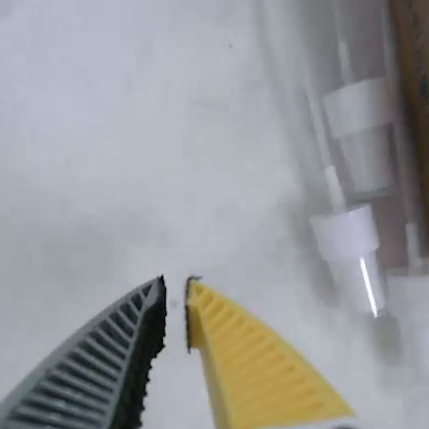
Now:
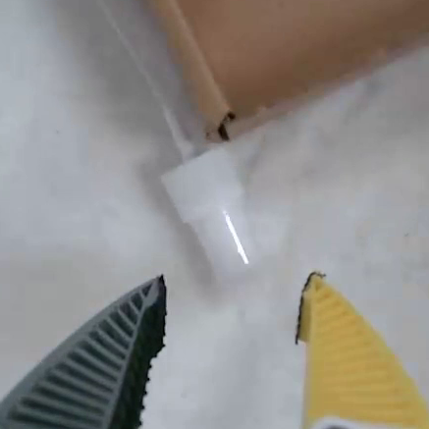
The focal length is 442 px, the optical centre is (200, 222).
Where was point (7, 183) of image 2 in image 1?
[233, 231]
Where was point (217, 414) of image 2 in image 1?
out of view
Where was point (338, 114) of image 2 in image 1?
out of view
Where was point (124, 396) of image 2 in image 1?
on the gripper
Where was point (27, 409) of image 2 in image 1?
on the gripper
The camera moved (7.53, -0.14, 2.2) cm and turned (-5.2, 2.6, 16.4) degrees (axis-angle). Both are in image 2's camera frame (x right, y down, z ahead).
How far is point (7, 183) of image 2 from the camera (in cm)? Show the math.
Match in image 1: (233, 231)
Lens distortion: small
With the camera's turn undone = (233, 231) rotated by (5.2, -2.6, -16.4) degrees = (209, 185)
Disparity in x = 209 - 7 = 202 px
Pixels from centre = 209 - 200 = 9 px
Depth = (focal length * move right - pixels from centre * move ahead) / disparity = (442 * 7.53 - 9 * 2.2) / 202 = (3328.26 - 19.8) / 202 = 3308.46 / 202 = 16.4 cm
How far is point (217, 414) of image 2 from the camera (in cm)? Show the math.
Match in image 1: out of view, so can't triangulate
Estimated depth ≈ 16.7 cm
